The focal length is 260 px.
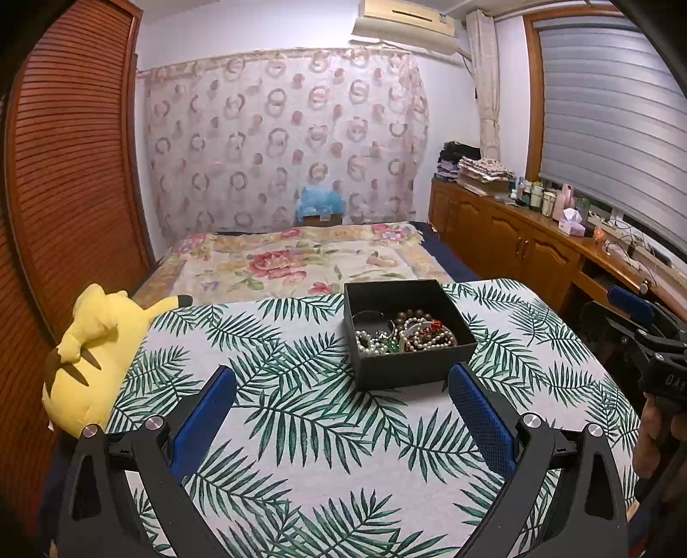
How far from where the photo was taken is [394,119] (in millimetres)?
1770

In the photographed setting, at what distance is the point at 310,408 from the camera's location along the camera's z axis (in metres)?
0.249

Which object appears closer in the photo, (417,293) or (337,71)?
(417,293)

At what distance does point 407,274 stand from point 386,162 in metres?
1.335

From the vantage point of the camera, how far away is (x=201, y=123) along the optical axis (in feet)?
4.932

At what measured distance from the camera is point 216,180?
1.780m

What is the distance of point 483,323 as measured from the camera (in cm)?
35.9

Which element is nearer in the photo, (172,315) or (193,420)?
(193,420)

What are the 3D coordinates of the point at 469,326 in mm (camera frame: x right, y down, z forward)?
(186, 49, 355)

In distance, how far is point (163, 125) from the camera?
141.1 centimetres

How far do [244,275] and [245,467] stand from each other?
3.130 ft

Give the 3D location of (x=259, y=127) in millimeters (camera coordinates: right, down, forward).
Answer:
(-633, -1251, 1647)

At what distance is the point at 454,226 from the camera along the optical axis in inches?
75.66

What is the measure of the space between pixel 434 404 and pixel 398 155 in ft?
6.954

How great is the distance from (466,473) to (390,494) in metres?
0.074

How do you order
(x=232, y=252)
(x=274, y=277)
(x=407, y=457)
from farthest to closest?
1. (x=232, y=252)
2. (x=274, y=277)
3. (x=407, y=457)

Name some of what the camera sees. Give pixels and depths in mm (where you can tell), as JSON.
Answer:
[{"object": "black open box", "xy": [412, 373], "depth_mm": 258}, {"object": "yellow plush toy", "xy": [90, 356]}, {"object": "palm-leaf cloth table", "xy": [300, 429], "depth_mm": 227}, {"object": "floral cover", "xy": [291, 261], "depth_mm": 1162}]

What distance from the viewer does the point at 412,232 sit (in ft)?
4.771
